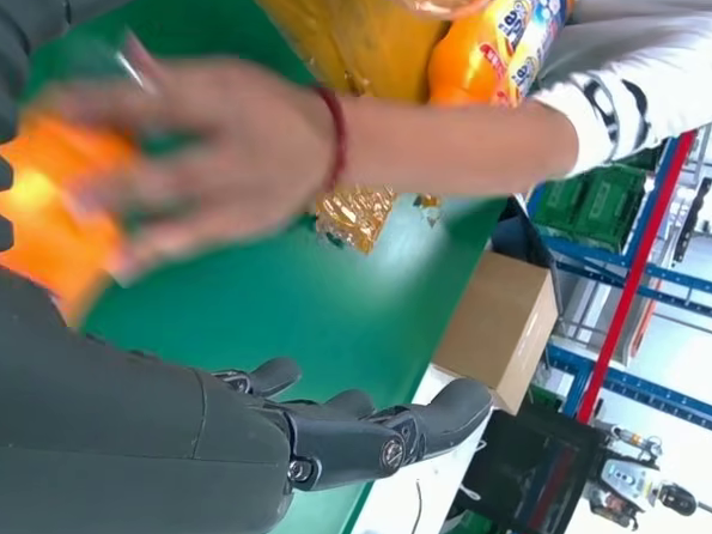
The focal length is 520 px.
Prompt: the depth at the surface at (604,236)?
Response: about 2680 millimetres

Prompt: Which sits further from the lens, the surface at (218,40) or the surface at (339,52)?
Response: the surface at (339,52)

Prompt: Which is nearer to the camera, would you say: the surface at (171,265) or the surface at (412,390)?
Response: the surface at (171,265)

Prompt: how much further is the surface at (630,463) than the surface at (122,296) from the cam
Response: about 3567 millimetres

